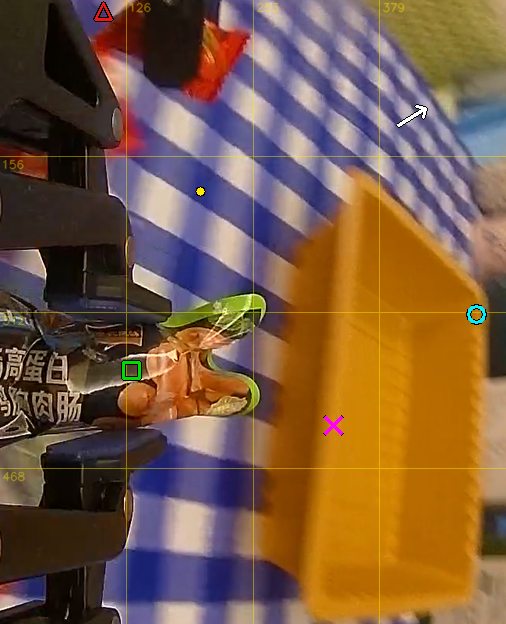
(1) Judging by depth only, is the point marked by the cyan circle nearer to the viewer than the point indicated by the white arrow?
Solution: Yes.
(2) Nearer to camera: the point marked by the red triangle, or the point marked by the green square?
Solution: The point marked by the green square.
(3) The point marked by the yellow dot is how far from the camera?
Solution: 34.2 centimetres.
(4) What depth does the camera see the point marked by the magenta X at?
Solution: 30.5 centimetres.
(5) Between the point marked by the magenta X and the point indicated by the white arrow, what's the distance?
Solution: 49.2 centimetres.
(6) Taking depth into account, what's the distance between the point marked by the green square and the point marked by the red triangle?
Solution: 26.3 centimetres.
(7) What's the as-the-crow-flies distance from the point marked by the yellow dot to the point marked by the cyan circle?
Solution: 27.1 centimetres.
